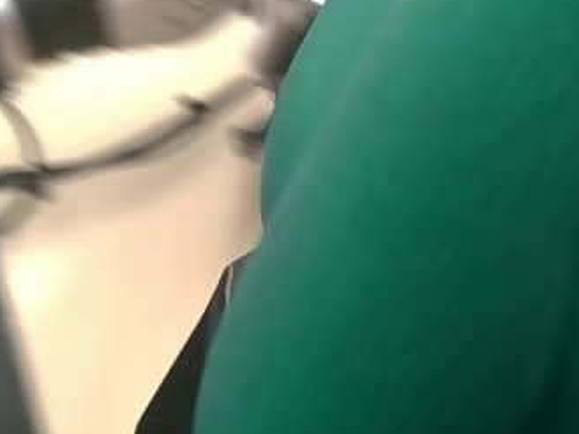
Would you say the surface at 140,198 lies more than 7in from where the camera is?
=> yes
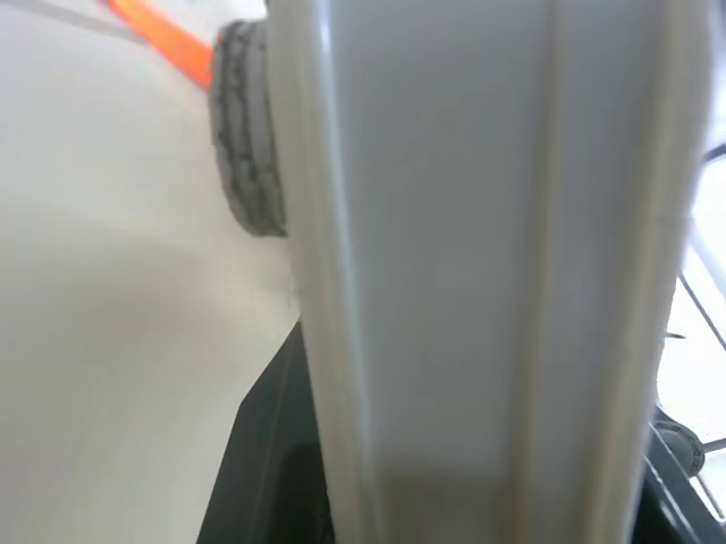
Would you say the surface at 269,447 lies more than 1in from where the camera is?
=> yes
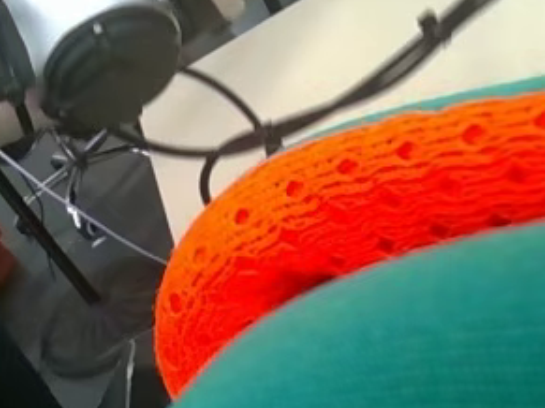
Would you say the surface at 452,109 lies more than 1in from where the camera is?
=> yes
